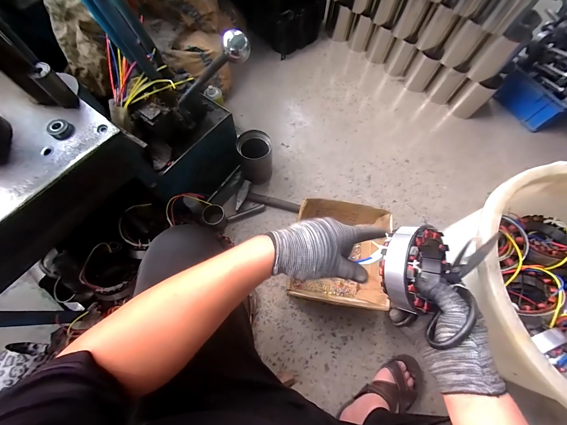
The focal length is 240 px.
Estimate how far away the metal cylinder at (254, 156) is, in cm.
89.1
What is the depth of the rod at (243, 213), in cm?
90.9
